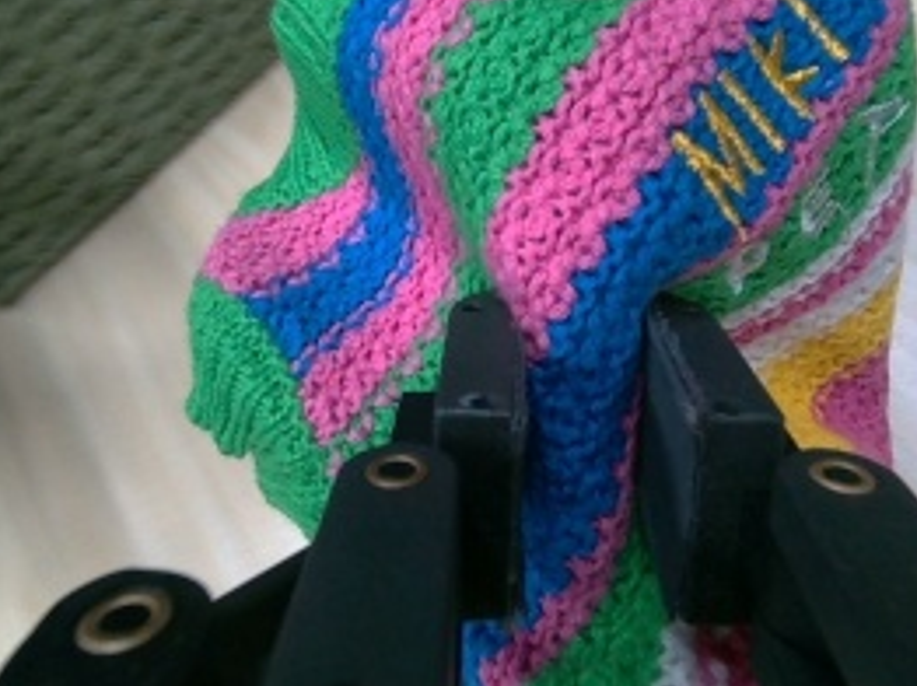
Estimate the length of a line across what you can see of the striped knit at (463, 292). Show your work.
Real span ≈ 12.2 cm
Edge pixels: (194, 292), (894, 292)
Span in pixels = 894 - 194 = 700 px
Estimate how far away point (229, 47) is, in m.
0.311
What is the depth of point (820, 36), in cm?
8.8
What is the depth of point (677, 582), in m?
0.076
